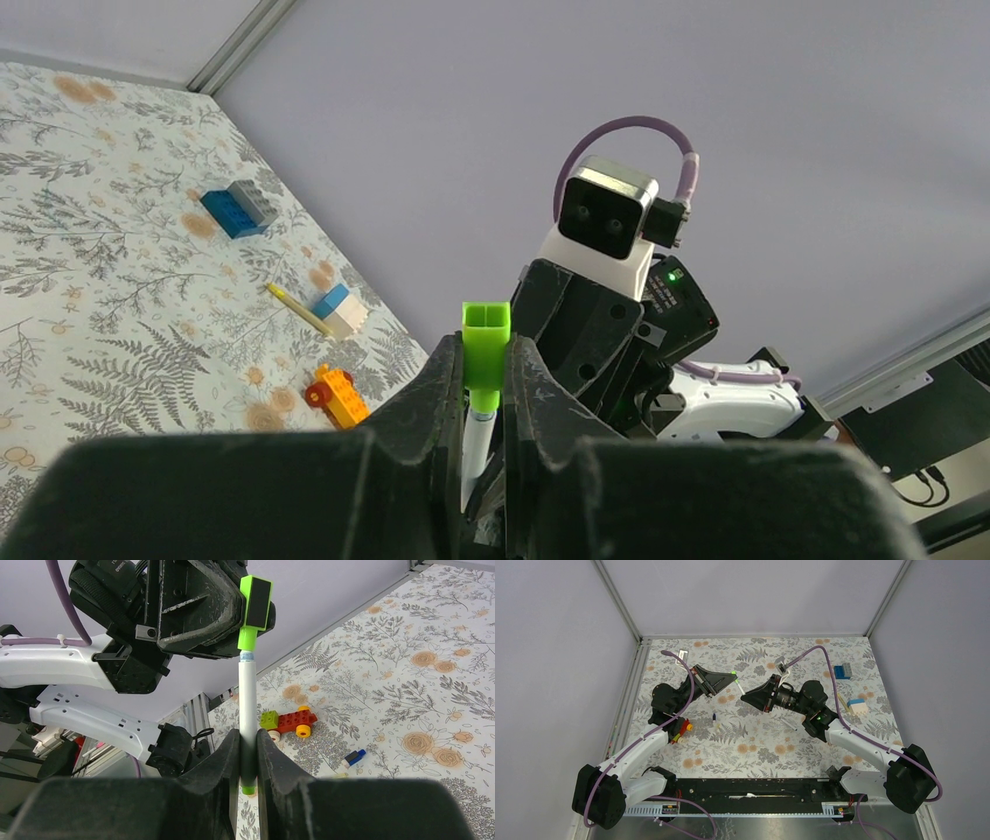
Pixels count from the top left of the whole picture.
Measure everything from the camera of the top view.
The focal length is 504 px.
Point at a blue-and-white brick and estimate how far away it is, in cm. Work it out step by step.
Position in the image: (342, 313)
Opposite edges: (326, 294), (357, 330)
Apparent size = sqrt((357 - 326)^2 + (330 - 294)^2) = 48 px
Actual size ≈ 6.5 cm
Distance = focal length * actual size / apparent size = 504 * 6.5 / 48 = 68.2 cm
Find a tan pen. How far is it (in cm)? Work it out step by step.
Position in the image: (299, 309)
Opposite edges: (267, 283), (333, 337)
Apparent size = sqrt((333 - 267)^2 + (337 - 283)^2) = 85 px
Actual size ≈ 10.9 cm
Distance = focal length * actual size / apparent size = 504 * 10.9 / 85 = 64.6 cm
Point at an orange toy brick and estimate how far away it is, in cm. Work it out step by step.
Position in the image: (336, 393)
Opposite edges: (326, 413), (351, 381)
Apparent size = sqrt((351 - 326)^2 + (413 - 381)^2) = 41 px
Actual size ≈ 4.5 cm
Distance = focal length * actual size / apparent size = 504 * 4.5 / 41 = 55.3 cm
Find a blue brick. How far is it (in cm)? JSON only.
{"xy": [238, 210], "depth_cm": 65.4}
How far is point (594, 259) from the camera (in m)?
0.27
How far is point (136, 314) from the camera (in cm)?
46.1
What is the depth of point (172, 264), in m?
0.53
